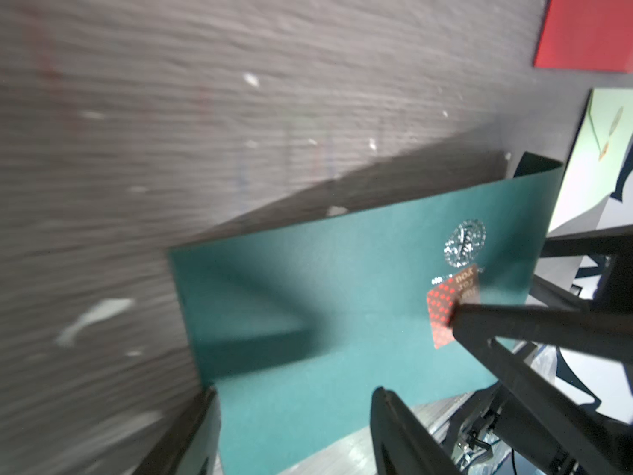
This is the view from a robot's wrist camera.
Input: what sideways move puts the gripper in line with the dark green paper envelope at x=303, y=300?
Output: 0.5 cm right.
Input: From the tips of the fingers, how far is it to the red envelope at x=594, y=33?
A) 5.0 cm B) 15.5 cm C) 8.8 cm D) 27.2 cm
Output: D)
Input: Suppose you drive the end effector forward by 3 cm. Would you still come up short of the dark green paper envelope at x=303, y=300?
A) Yes B) No
Output: B)
Input: How far should the fingers shift up or down, in the wrist frame, to be in line with the dark green paper envelope at x=303, y=300?
A) 3.0 cm up B) 3.0 cm down
Output: A)
